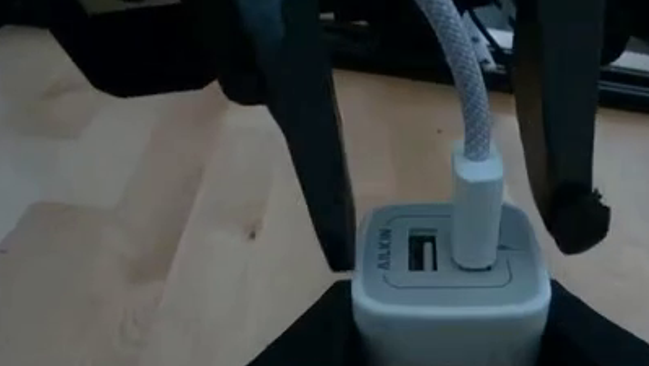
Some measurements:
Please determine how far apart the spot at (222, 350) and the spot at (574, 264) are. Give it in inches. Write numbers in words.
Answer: nine inches
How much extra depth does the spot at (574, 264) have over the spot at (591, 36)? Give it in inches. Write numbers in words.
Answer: nine inches
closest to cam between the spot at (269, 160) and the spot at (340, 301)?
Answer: the spot at (340, 301)
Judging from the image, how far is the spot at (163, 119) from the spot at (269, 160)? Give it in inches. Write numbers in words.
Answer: three inches
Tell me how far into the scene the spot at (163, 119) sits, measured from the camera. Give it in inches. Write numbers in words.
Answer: sixteen inches
